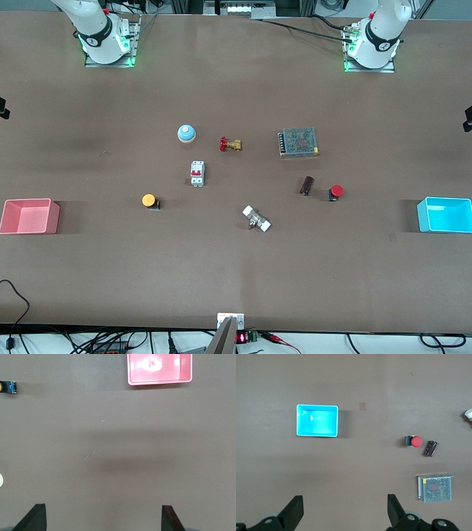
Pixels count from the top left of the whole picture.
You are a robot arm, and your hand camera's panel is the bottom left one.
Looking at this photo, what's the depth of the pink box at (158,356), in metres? Approx. 0.492 m
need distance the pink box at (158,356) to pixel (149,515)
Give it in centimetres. Approx. 45.3 cm
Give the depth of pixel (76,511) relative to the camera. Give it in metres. Approx. 0.600 m
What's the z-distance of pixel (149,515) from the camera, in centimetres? Approx. 59.9 cm
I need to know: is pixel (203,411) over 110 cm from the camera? No
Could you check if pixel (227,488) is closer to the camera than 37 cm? No
